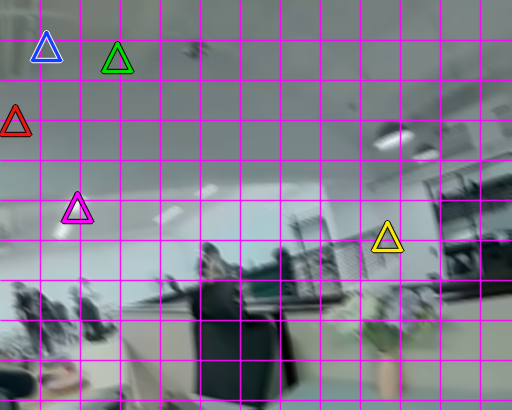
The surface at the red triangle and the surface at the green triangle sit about 1.18 meters from each other.
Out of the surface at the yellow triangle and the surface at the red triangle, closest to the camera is the surface at the red triangle.
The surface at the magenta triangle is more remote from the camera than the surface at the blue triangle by 2.52 meters.
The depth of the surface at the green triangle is 2.38 meters.
